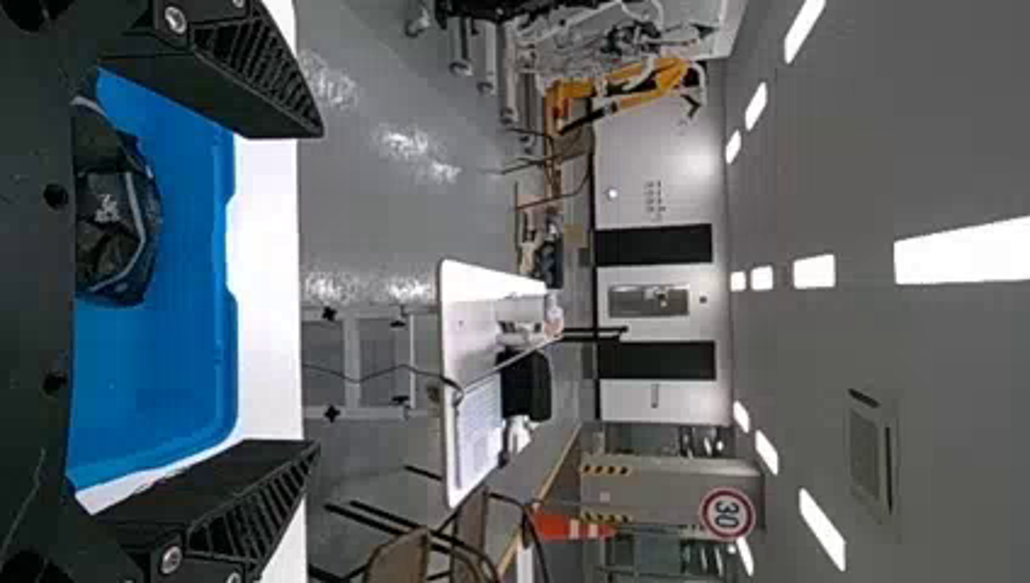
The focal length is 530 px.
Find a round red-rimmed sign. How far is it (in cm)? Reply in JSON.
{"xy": [727, 506], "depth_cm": 457.5}
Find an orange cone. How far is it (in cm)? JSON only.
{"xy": [559, 528], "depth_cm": 470.4}
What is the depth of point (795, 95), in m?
5.33
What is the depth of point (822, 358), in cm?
476.7
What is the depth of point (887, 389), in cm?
350.8
